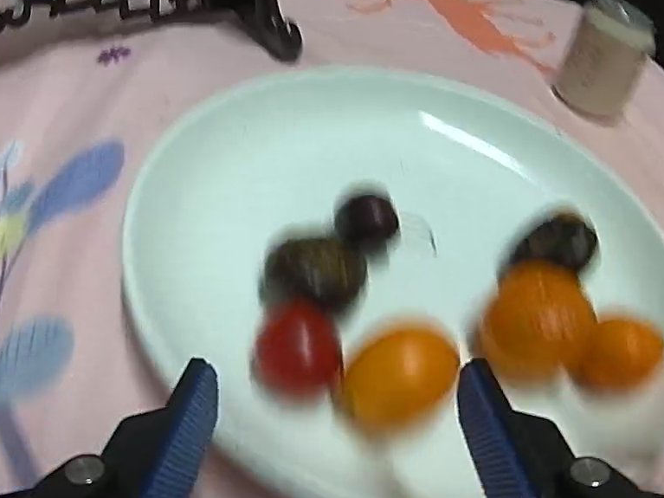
Direction check: does moving the red tomato at x=299, y=346 to the dark carved stand at x=16, y=21 mean going left or right in the image?
Answer:
Left.
I need to know whether the red tomato at x=299, y=346 is too wide for fingers that open to 1cm. Is it?
Answer:
Yes.
For a robot that picked up the small dark plum, which way would it carry it to reach the dark carved stand at x=16, y=21, left or right in the frame?
Answer:
Left.
